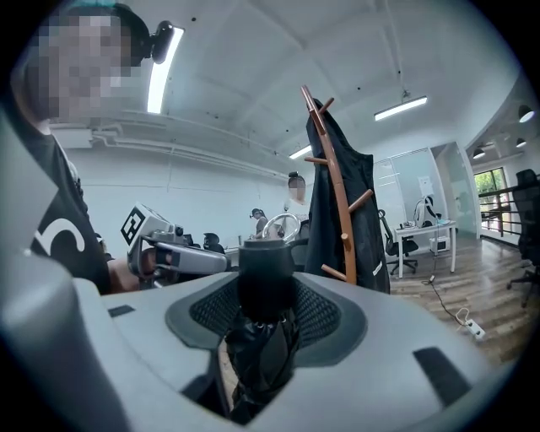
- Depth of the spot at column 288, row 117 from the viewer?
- Roughly 285.1 centimeters.
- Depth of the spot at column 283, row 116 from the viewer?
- Roughly 278.7 centimeters.
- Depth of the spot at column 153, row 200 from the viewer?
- Roughly 201.3 centimeters.
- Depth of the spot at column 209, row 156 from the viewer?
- Roughly 260.5 centimeters.
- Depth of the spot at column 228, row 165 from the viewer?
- Roughly 308.3 centimeters.
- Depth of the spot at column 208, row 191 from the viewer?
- Roughly 284.9 centimeters.
